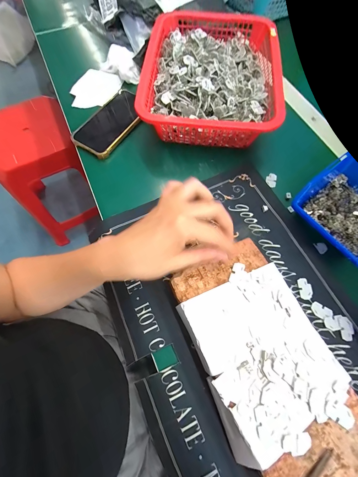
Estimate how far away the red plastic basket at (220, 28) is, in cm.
38.3
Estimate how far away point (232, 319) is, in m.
0.218
